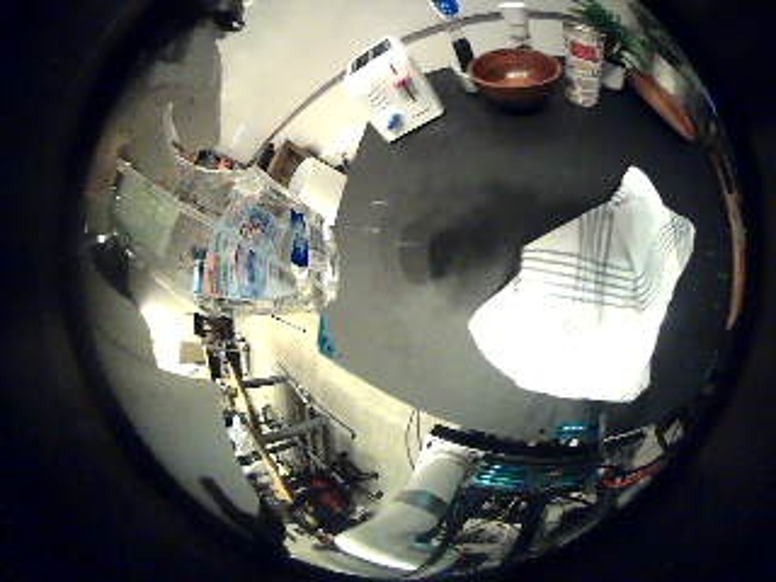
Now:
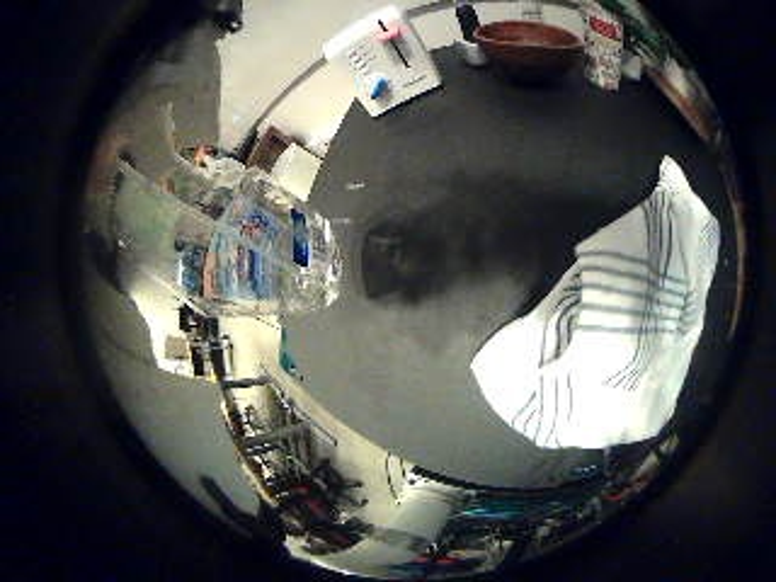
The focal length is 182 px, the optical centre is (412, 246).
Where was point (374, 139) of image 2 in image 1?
[390, 162]
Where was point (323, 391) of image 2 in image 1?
[359, 363]
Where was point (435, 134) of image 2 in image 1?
[439, 159]
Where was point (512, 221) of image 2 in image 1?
[495, 226]
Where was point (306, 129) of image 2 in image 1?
[320, 141]
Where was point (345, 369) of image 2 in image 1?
[378, 341]
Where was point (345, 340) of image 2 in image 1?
[378, 318]
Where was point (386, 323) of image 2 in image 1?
[410, 302]
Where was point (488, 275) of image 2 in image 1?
[479, 264]
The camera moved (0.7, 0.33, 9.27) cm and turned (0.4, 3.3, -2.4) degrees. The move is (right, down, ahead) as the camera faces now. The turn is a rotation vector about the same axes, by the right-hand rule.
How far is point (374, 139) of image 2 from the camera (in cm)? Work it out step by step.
In image 1: (390, 162)
Lens distortion: too large to triangulate
Estimated depth ≈ 32.0 cm
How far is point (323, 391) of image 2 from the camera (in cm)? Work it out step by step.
In image 1: (359, 363)
Lens distortion: too large to triangulate
Estimated depth ≈ 22.9 cm
